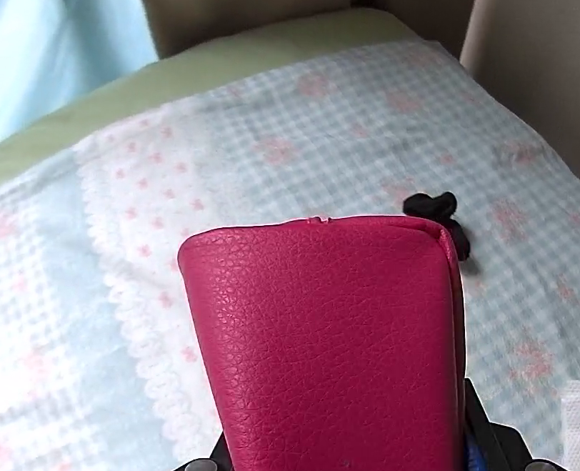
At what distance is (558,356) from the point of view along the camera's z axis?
1.140 ft

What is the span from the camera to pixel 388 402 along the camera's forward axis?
3.06 inches

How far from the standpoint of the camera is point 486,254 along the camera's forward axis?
41.3 cm

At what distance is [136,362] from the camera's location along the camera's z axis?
15.16 inches

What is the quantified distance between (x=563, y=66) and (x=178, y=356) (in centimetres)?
68.4

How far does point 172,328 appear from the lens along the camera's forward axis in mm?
400

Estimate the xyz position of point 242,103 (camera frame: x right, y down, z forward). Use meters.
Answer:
(-0.064, -0.167, 0.544)

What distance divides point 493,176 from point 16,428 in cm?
58.6

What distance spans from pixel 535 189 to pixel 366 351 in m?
0.46

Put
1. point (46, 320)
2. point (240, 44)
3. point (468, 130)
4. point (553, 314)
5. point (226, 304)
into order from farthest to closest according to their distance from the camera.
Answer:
point (240, 44), point (468, 130), point (46, 320), point (553, 314), point (226, 304)

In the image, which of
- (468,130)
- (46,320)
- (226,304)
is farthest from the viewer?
(468,130)

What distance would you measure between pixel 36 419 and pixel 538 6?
2.861 ft

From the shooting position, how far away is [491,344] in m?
0.36

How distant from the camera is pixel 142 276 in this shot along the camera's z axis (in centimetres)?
43.0

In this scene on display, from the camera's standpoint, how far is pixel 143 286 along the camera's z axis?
1.392 feet

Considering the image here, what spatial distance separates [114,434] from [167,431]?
2.13 inches

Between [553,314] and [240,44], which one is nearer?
[553,314]

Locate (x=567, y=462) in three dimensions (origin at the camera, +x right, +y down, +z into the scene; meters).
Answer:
(0.234, 0.197, 0.288)

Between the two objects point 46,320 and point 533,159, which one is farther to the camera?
point 533,159

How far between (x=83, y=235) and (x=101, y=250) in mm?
35

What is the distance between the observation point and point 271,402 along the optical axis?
0.08 meters

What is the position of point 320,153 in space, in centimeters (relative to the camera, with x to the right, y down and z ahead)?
(3.3, -9.3, 49.3)
